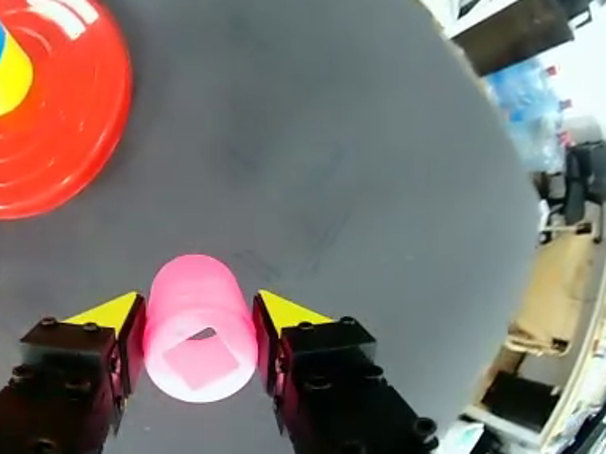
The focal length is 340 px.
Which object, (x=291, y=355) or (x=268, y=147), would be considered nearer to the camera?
(x=291, y=355)

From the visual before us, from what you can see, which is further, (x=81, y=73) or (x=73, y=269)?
(x=73, y=269)

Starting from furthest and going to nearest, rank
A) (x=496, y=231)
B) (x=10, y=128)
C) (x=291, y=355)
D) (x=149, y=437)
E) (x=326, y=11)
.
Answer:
(x=496, y=231) → (x=326, y=11) → (x=149, y=437) → (x=10, y=128) → (x=291, y=355)

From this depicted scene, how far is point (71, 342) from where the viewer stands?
64mm

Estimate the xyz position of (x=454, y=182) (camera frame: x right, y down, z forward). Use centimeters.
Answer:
(16.2, -3.9, 32.5)

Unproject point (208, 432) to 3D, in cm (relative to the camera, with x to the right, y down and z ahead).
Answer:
(-6.0, 16.3, 21.9)

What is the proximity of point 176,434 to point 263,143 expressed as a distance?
0.229m

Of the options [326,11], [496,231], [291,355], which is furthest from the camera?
[496,231]

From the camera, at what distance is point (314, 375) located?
7.7 cm

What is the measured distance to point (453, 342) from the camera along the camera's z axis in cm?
33.8

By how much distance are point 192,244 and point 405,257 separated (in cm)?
18.6

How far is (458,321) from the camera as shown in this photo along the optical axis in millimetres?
339

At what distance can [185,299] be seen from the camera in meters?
0.096

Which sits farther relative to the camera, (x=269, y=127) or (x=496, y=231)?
(x=496, y=231)

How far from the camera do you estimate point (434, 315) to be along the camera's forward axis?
31.7 centimetres

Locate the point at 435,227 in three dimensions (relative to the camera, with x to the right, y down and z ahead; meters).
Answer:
(0.132, 0.004, 0.311)

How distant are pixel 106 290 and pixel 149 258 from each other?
36 mm

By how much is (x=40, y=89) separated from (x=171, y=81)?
8.9 centimetres

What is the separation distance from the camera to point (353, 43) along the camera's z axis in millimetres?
264

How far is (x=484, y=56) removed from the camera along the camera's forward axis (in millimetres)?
1348

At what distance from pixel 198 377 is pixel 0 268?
170 millimetres

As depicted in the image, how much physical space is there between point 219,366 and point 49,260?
153 millimetres

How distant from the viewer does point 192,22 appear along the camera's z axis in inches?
7.87
